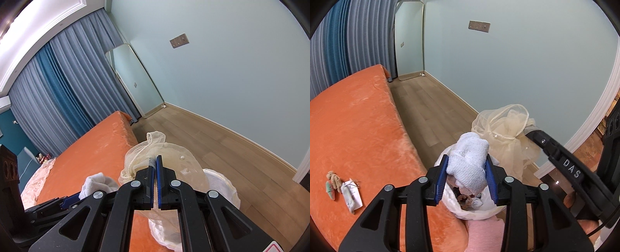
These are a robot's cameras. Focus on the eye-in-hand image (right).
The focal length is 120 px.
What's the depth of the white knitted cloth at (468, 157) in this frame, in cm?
About 10.1 centimeters.
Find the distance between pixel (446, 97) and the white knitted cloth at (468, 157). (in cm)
About 147.3 centimeters.
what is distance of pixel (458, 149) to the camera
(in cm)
About 10.5 centimeters.
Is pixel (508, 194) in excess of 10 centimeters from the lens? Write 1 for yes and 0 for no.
0
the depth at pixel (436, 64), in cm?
About 154.2 centimeters.
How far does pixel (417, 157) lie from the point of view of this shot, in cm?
About 39.9 centimeters.
